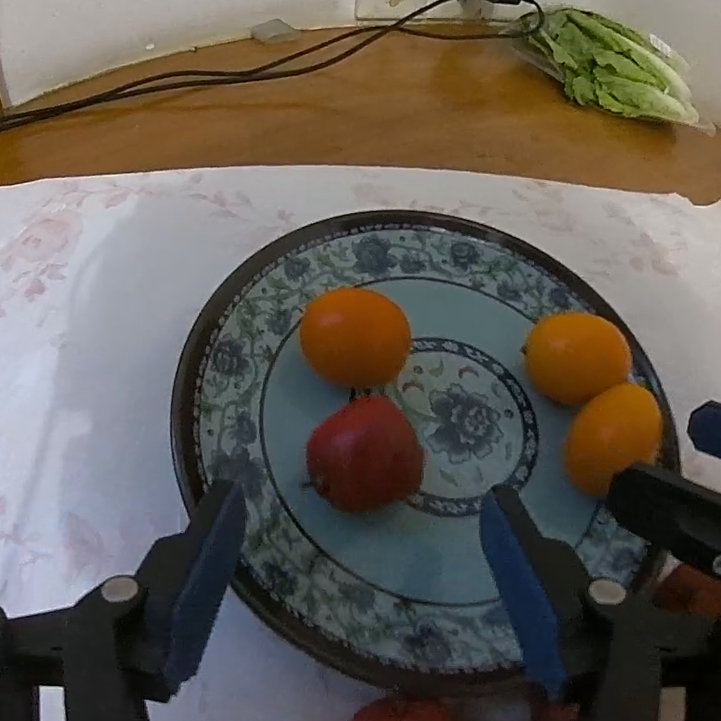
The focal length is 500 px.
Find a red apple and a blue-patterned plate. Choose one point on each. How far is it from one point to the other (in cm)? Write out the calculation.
Red apple: at (364, 456), depth ≈ 12.9 cm
Blue-patterned plate: at (391, 596), depth ≈ 13.0 cm
Difference across the image ≈ 4.2 cm
Depth difference = 13.0 - 12.9 = 0.1 cm
Straight-line distance = √(difference across the image² + depth difference²) = √(4.2² + 0.1²) = 4.2 cm
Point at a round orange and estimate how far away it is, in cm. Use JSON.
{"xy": [617, 426], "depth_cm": 14.4}
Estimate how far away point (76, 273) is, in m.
0.19
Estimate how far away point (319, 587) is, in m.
0.13
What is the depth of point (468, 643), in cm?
12.1
